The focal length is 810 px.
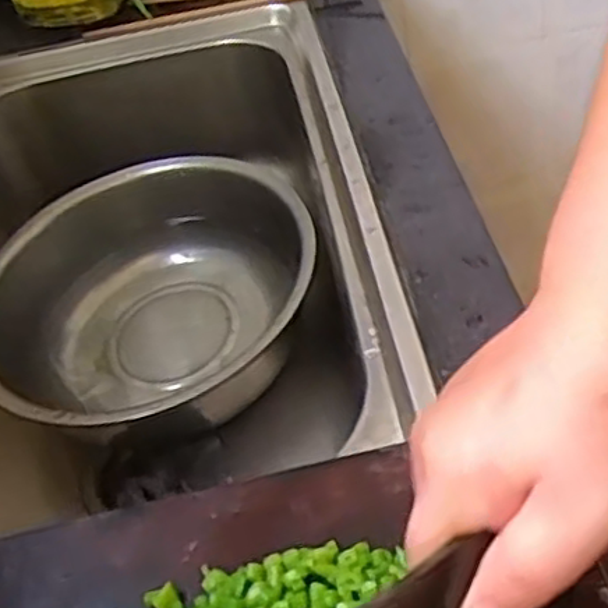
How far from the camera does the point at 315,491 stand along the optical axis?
383mm

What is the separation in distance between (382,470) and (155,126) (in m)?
0.599

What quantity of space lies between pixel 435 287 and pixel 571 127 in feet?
2.839

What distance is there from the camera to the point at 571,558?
225mm

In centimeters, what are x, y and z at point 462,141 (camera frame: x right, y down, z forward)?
(24.0, -24.6, 120.3)

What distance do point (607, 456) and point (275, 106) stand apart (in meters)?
0.716

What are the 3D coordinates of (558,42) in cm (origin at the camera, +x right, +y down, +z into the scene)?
(37.3, -38.4, 113.3)

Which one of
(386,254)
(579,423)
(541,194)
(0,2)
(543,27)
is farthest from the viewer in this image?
(541,194)

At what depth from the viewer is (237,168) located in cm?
77.7

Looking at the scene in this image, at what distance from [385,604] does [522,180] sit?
1.131m

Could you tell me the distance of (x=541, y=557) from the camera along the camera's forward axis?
0.227 metres

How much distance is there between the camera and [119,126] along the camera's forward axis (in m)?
0.874

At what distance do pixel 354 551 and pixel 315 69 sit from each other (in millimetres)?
483

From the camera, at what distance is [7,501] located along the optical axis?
0.763 m

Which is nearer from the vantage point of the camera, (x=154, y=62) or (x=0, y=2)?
(x=154, y=62)

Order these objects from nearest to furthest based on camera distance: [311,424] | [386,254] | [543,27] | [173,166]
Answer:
1. [386,254]
2. [311,424]
3. [173,166]
4. [543,27]

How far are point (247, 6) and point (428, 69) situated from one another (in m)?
0.368

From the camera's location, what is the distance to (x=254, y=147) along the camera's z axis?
3.008 feet

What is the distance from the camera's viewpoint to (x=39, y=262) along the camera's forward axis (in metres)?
0.790

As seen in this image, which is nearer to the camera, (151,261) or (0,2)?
(151,261)

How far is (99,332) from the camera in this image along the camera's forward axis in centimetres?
77.9

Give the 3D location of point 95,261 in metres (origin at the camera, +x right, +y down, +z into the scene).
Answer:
(-0.202, -0.043, 0.824)

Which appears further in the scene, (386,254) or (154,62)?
(154,62)
